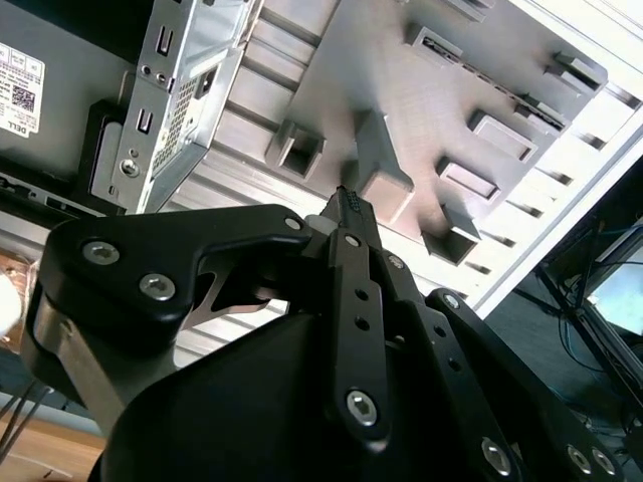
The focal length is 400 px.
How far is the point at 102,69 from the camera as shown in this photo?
18.4 centimetres

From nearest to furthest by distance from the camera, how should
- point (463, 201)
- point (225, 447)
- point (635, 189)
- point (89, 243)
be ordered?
point (225, 447) < point (89, 243) < point (463, 201) < point (635, 189)

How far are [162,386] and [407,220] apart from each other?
353mm

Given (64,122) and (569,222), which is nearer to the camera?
(64,122)

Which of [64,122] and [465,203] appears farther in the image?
[465,203]

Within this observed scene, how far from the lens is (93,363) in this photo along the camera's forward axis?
7.1 cm

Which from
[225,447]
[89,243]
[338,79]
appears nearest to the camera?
[225,447]

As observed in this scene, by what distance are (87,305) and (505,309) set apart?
1649 millimetres

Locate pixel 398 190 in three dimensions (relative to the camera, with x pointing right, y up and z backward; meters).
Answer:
(0.044, 0.027, -0.225)

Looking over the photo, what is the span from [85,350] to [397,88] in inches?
12.30

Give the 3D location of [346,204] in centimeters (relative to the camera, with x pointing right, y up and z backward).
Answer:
(1.0, 1.3, -15.3)

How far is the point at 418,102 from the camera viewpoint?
0.333 m

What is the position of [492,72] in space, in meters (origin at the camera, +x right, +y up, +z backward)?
(0.139, 0.133, -0.319)

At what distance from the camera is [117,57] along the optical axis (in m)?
0.181

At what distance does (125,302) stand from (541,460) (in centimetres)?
8.8

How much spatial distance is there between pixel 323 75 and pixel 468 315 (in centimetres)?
26.5

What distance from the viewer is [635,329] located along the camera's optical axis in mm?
1398

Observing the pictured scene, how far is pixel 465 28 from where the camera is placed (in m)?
0.302

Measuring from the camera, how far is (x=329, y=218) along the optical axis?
155mm

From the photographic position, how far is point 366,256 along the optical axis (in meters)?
0.118

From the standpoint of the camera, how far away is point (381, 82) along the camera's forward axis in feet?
1.072

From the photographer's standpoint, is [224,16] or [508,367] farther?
[224,16]

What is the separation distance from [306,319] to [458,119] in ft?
0.988
